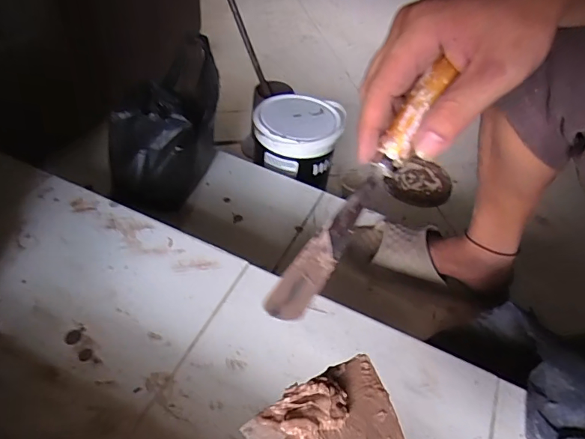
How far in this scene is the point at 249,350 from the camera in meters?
0.45

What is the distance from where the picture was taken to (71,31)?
0.81 meters

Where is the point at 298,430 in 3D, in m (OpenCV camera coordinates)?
(0.003, 0.120, 0.247)

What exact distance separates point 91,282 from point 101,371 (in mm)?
107

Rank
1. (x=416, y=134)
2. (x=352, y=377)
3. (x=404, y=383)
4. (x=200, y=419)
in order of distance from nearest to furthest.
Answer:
(x=416, y=134), (x=352, y=377), (x=200, y=419), (x=404, y=383)

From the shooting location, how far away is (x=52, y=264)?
1.606 feet

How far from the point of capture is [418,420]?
0.42 metres

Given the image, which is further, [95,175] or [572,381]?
[95,175]

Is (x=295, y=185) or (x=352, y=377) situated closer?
(x=352, y=377)

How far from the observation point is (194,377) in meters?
0.42

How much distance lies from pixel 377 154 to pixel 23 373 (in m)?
0.39

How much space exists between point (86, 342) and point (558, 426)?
1.565 ft

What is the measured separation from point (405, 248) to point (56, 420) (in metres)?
0.49

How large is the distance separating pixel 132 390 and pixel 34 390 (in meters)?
0.09

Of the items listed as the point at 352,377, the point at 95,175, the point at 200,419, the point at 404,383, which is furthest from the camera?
the point at 95,175

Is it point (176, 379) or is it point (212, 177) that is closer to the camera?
point (176, 379)

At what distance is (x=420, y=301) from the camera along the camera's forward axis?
67.3 centimetres

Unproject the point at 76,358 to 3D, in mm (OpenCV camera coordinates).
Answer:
(-212, 136, 423)

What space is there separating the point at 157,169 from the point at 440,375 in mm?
482

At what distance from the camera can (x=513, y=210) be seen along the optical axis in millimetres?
577

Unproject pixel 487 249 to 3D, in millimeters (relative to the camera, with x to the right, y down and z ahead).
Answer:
(284, 43, 627)

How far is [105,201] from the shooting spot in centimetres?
56.3

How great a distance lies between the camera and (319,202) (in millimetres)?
792
